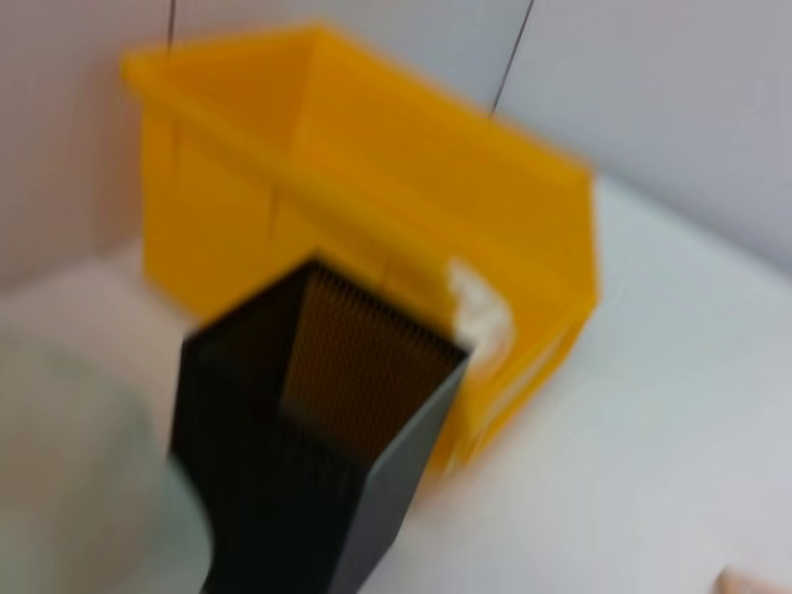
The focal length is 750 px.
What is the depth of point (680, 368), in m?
0.458
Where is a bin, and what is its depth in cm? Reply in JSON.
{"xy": [276, 182], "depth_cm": 31.6}
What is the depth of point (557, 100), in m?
0.682
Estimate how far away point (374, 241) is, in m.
0.297
